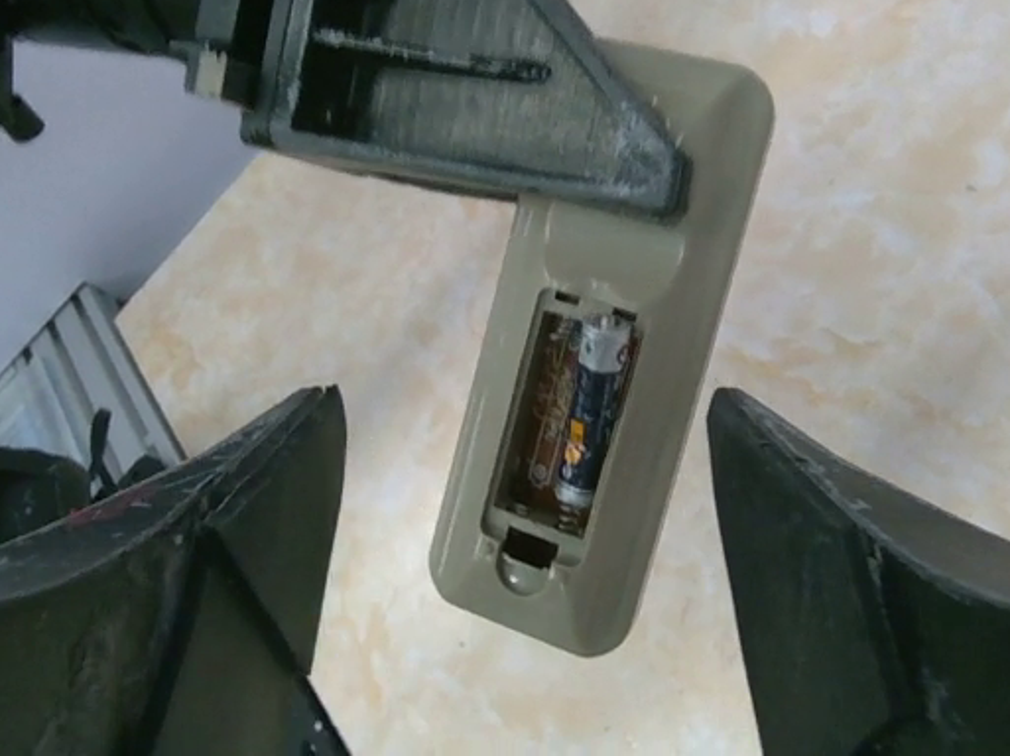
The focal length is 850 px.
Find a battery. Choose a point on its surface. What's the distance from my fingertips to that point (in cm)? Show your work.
Where the fingertips would meet: at (521, 407), depth ≈ 14.9 cm
Battery: at (603, 331), depth ≈ 17.3 cm
Forward = object depth - fingertip depth = 17.3 - 14.9 = 2.4 cm
Right of the fingertips ≈ 1.6 cm
Down from the fingertips ≈ -1.2 cm
Total distance = √(forward² + right² + down²) = √(2.4² + 1.6² + (-1.2)²) = 3.1 cm
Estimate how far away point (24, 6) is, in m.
0.218
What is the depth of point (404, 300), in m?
0.526
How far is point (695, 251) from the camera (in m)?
0.174
